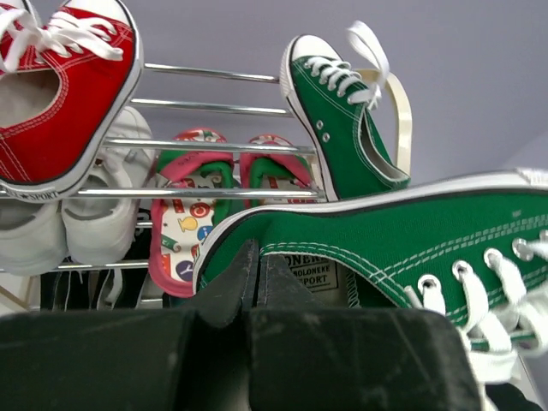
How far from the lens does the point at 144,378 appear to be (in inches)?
1.18

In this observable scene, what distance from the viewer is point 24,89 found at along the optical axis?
250mm

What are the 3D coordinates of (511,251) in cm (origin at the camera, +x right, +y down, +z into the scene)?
(11.6, 2.0, 16.3)

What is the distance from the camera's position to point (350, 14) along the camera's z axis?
1.545 feet

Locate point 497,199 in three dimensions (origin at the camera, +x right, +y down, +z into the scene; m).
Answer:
(0.114, -0.005, 0.170)

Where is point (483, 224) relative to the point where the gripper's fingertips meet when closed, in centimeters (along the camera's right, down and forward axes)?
(11.0, -0.9, 1.8)

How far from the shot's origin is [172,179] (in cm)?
40.4

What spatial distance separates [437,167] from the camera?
809 mm

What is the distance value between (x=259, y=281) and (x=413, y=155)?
0.75m

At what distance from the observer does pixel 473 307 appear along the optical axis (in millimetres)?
154

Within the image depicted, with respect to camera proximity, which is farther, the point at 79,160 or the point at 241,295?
the point at 79,160

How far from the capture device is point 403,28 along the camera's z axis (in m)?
0.49

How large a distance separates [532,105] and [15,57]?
0.81 meters

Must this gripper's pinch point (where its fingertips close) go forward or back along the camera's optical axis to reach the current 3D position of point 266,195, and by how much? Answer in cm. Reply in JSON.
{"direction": "forward", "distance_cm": 19.9}

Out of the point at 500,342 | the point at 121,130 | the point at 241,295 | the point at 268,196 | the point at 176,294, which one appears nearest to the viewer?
the point at 241,295

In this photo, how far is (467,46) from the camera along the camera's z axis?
20.79 inches

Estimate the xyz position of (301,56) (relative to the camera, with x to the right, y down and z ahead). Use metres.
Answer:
(0.029, -0.177, 0.383)

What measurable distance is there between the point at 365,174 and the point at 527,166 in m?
0.68

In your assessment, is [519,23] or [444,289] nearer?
[444,289]

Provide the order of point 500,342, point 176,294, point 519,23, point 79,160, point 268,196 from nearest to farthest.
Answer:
point 500,342
point 79,160
point 268,196
point 176,294
point 519,23

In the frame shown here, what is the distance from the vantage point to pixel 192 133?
49.9 centimetres

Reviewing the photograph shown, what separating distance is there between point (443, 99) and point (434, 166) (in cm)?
21.9

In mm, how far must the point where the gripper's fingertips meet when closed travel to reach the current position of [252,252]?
24

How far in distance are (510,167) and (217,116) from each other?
696 mm

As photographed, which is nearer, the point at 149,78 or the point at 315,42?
the point at 315,42

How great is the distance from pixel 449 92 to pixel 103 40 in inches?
22.43

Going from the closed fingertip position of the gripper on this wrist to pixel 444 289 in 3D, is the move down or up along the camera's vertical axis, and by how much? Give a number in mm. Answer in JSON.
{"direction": "down", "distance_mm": 22}
